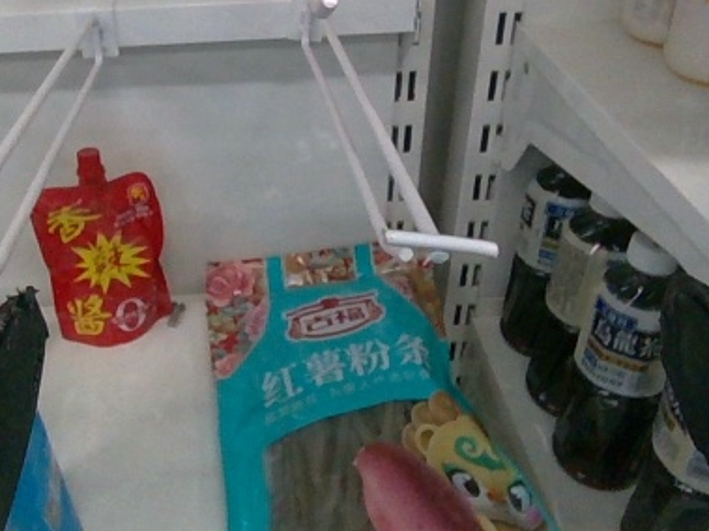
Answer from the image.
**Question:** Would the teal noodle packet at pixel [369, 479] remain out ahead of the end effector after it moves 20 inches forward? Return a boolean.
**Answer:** false

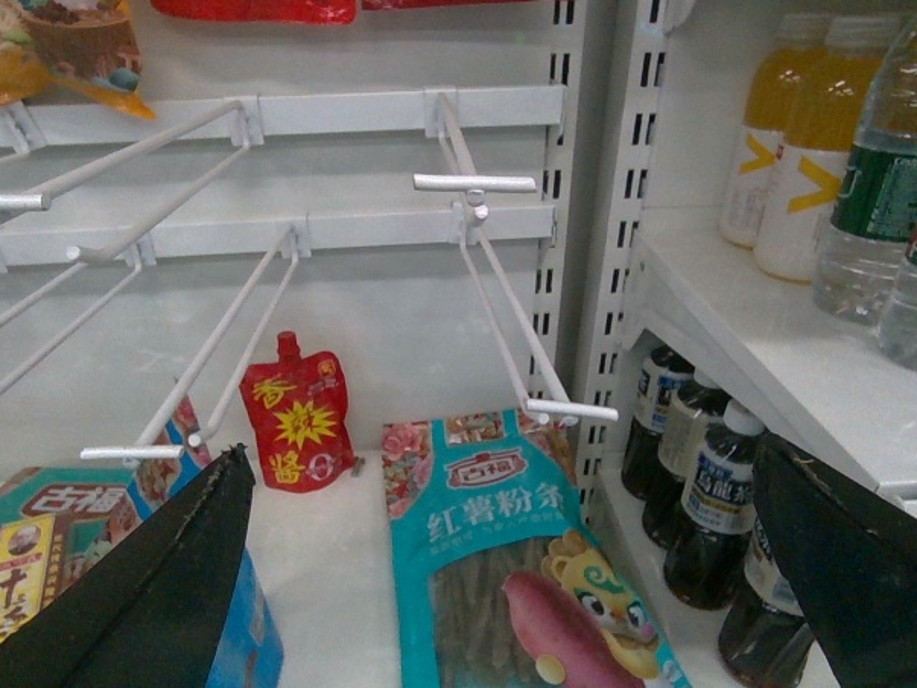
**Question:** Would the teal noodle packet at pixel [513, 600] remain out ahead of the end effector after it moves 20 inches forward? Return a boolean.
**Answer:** false

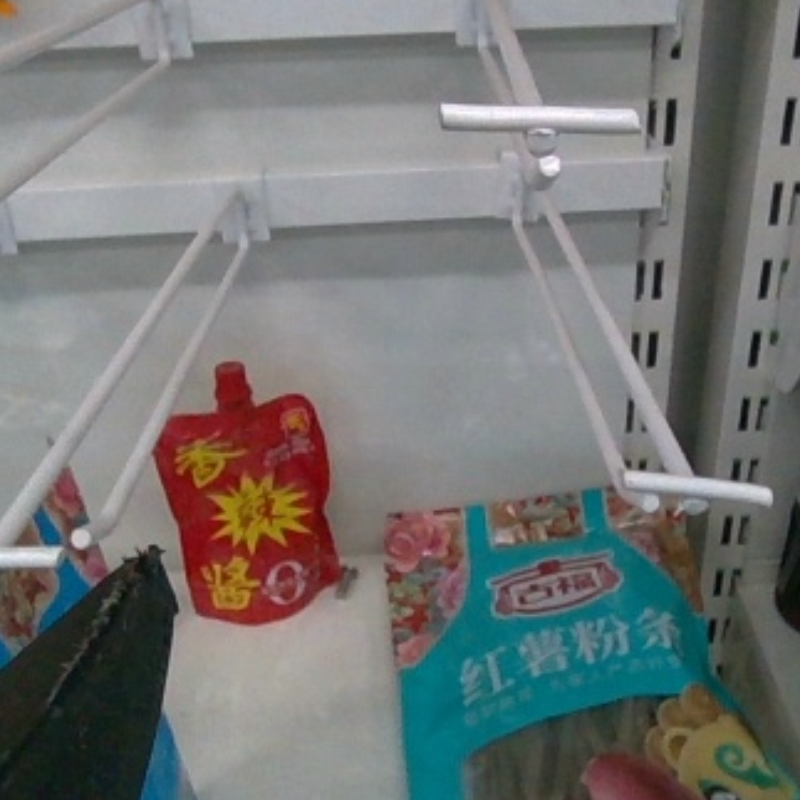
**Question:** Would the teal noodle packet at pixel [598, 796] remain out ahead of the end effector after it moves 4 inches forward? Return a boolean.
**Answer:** true

